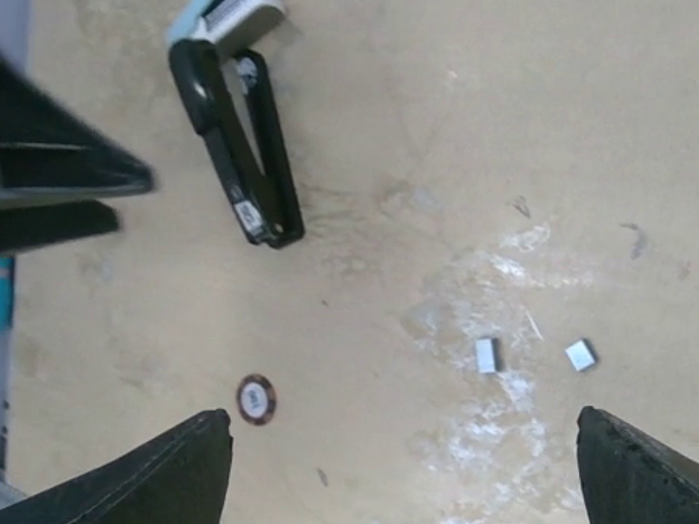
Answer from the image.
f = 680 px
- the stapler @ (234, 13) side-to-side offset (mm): 118 to the left
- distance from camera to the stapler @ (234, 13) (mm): 477
